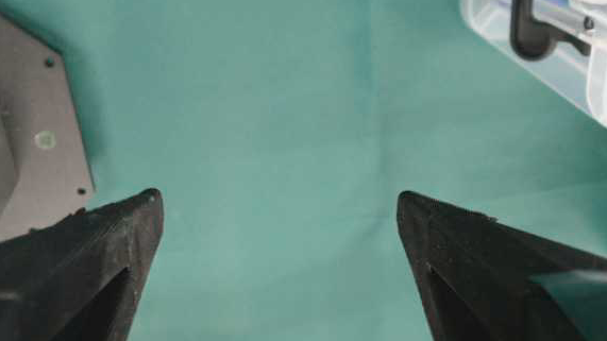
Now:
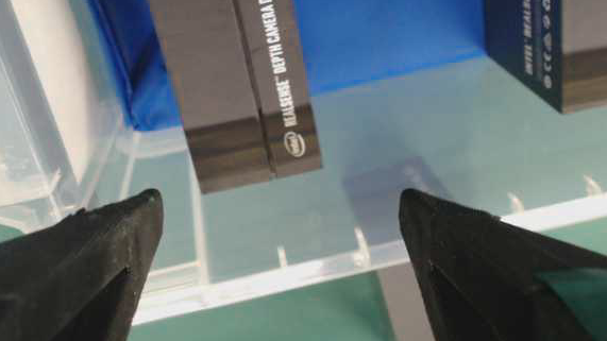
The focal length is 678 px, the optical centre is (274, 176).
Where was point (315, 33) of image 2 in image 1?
out of view
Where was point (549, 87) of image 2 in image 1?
out of view
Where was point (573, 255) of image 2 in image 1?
on the gripper
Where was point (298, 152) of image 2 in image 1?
out of view
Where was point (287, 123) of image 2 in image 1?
out of view
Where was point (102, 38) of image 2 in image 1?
out of view
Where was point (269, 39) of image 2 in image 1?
out of view
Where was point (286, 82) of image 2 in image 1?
out of view
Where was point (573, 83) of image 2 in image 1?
out of view
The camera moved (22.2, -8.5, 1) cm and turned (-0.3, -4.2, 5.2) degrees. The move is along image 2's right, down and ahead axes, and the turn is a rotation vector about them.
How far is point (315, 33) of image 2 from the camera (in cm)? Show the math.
Match in image 1: out of view, so can't triangulate
Depth by eye ≈ 35.2 cm
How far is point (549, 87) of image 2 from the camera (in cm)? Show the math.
Match in image 1: out of view, so can't triangulate
Depth by eye ≈ 29.4 cm
